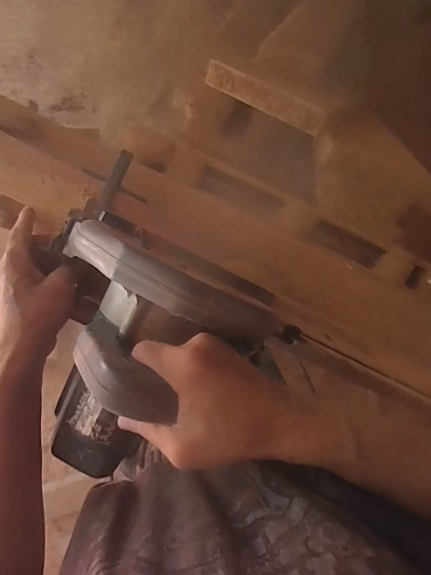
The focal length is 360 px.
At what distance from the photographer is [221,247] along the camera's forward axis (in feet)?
1.455

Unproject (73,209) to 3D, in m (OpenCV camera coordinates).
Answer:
(-0.159, -0.087, 0.398)

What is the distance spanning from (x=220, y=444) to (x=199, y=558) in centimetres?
6.8

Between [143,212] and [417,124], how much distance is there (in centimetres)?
106.4

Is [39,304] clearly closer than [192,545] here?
No

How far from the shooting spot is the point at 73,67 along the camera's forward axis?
101.6 cm

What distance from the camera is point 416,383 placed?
1.452ft

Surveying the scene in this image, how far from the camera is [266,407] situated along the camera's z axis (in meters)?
0.252

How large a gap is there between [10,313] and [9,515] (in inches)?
6.74

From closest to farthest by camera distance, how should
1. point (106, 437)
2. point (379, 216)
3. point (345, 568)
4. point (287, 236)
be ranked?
point (345, 568) < point (106, 437) < point (287, 236) < point (379, 216)

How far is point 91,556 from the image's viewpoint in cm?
24.3

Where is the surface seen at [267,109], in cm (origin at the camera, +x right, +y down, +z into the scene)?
(7.6, -26.1, 51.9)

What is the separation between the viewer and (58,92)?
104.2cm

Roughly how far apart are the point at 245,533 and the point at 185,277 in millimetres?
184

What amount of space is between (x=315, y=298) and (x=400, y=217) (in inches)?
7.89

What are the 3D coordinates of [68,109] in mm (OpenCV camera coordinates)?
(-439, -532, 1060)

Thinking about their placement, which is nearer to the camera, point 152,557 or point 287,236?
point 152,557

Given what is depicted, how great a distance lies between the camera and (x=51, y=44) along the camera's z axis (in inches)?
39.75

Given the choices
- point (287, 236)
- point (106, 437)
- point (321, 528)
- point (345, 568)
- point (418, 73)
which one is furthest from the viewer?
point (418, 73)

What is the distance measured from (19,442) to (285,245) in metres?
0.367

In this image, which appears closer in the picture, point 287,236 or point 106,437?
point 106,437

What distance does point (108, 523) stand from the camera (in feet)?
0.907

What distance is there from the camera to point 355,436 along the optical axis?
0.852ft
